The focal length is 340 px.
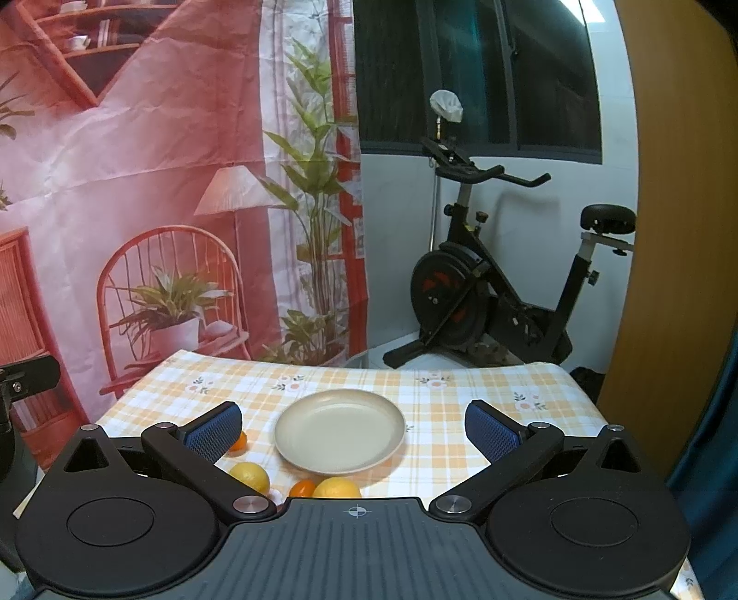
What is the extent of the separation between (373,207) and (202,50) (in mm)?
1068

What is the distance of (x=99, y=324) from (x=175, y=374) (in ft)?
0.775

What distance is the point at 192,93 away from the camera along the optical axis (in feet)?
2.122

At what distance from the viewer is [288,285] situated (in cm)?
103.9

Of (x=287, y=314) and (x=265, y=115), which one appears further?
(x=287, y=314)

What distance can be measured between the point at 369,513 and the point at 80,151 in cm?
85.7

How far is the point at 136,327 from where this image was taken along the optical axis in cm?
72.5

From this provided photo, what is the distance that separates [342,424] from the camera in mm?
524

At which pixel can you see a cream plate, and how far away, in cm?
[340, 429], 51.3 cm

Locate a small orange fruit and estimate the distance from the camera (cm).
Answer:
(302, 487), 37.4 cm

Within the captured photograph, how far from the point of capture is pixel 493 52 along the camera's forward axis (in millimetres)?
1309

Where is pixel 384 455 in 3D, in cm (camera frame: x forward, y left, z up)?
(44.1, -4.2, -18.0)

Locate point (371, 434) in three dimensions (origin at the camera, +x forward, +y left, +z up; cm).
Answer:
(50.1, -2.6, -16.8)

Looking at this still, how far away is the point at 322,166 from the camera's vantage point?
100.0 cm

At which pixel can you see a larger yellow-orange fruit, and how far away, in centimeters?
[337, 487], 34.6 centimeters

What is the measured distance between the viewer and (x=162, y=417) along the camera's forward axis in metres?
0.543

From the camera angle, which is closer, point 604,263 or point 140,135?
point 140,135

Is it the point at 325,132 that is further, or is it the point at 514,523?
the point at 325,132

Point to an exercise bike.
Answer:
(498, 286)

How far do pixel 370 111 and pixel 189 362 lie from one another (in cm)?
151.2

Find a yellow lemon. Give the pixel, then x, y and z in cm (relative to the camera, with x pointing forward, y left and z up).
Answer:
(250, 476), at (37.1, 12.3, -18.3)

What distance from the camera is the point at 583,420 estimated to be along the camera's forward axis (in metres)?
0.466

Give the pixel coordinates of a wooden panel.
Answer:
[669, 231]
